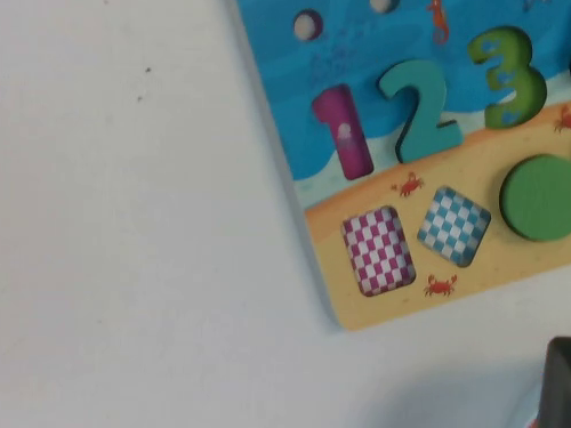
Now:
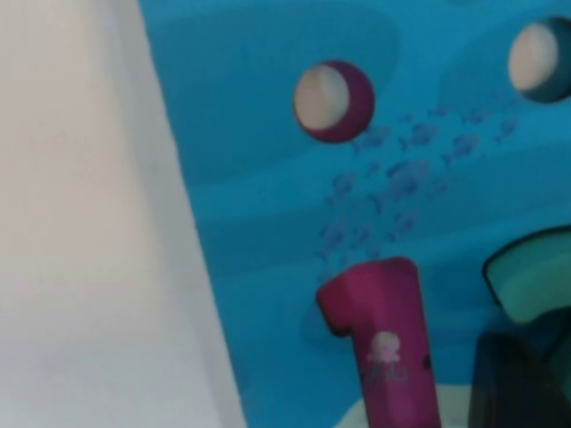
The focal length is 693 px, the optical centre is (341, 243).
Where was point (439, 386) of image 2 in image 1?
[367, 140]
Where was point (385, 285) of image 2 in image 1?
[339, 96]
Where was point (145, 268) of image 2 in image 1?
[246, 105]
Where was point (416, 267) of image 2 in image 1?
[349, 86]
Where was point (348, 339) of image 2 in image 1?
[327, 123]
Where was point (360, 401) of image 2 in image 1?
[335, 151]
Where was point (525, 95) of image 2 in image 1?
[379, 13]
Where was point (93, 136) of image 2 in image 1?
[224, 53]
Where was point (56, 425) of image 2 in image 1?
[215, 179]
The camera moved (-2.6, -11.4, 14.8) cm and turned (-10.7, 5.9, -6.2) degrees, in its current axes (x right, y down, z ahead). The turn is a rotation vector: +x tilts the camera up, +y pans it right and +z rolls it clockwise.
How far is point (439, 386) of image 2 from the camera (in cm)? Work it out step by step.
Same point in image 1: (367, 140)
Lens distortion: small
Without the rotation = (367, 140) rotated by (10.7, -5.9, 6.2) degrees = (314, 2)
Parallax in y = 2 − 386 = -384 px
Pixels from centre = 2 − 243 = -241 px
Depth = (focal length × move down − pixels from centre × move ahead) ÷ parallax = (693 × (-11.4) − (-241) × 14.8) ÷ (-384) = (-7900.2 − (-3566.8)) ÷ (-384) = -4333.4 ÷ (-384) = 11.3 cm
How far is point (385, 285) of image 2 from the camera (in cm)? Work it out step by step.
Same point in image 1: (339, 96)
Lens distortion: small
Without the rotation = (339, 96) rotated by (10.7, -5.9, 6.2) degrees = (289, -51)
Parallax in y = -51 − 285 = -336 px
Pixels from centre = -51 − 243 = -294 px
Depth = (focal length × move down − pixels from centre × move ahead) ÷ parallax = (693 × (-11.4) − (-294) × 14.8) ÷ (-336) = (-7900.2 − (-4351.2)) ÷ (-336) = -3549 ÷ (-336) = 10.6 cm
